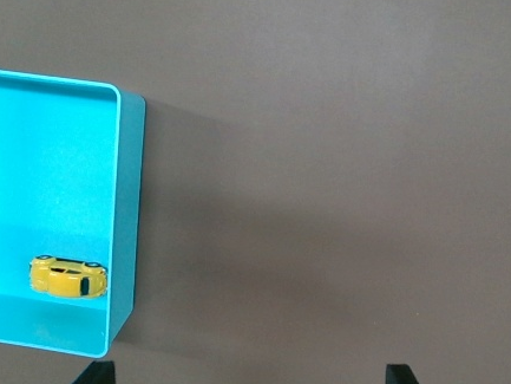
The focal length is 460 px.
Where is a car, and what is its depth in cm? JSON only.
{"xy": [69, 279], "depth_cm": 59.6}
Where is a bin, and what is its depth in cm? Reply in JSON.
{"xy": [131, 207], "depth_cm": 58.1}
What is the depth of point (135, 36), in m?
0.573
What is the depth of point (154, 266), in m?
0.629
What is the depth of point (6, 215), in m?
0.625
